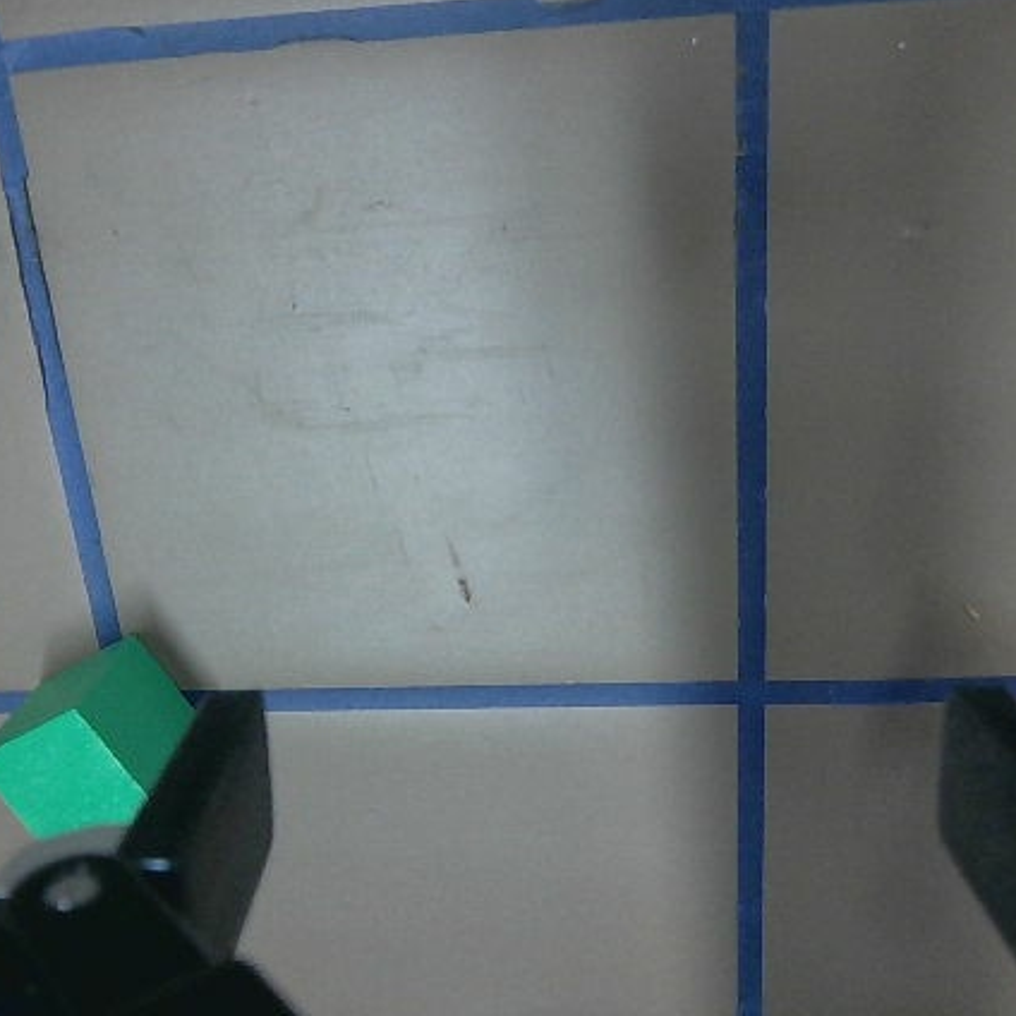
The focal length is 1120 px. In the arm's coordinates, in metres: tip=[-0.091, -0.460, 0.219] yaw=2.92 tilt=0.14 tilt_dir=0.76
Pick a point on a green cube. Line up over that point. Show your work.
Green cube: at (80, 753)
Spot straight below the gripper: (620, 343)
Offset right in the image ≈ -0.181 m
Offset up in the image ≈ -0.130 m
Image right, in the arm's axes = (cos(yaw), sin(yaw)) = (cos(2.92), sin(2.92)) = (-0.976, 0.220)
Image up, in the arm's axes = (-sin(yaw), cos(yaw)) = (-0.220, -0.976)
Move = offset right * image right + offset up * image up = -0.181 * (-0.976, 0.220) + (-0.130) * (-0.220, -0.976) = (0.205, 0.087) m
Goal = tip + move = (-0.091, -0.460) + (0.205, 0.087) = (0.114, -0.373) m
Distance to move = sqrt(0.205^2 + 0.087^2) = 0.223 m
Already lined up (within 0.02 m)? 0.223 >= 0.02, so no
